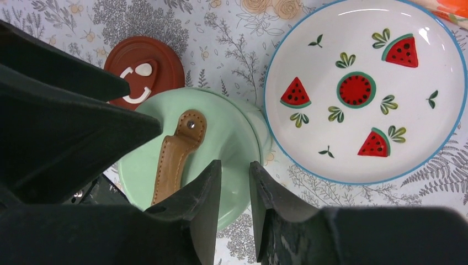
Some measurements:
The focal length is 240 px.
1. From the jaws, how far left or right is the strap, in cm? Positive means right.
-3.3
2. What's the distance between the gripper's fingertips and the dark red lid, in cm?
23.3
3. How far does the arm still need to advance before the fingertips are even with the strap, in cm?
0.7
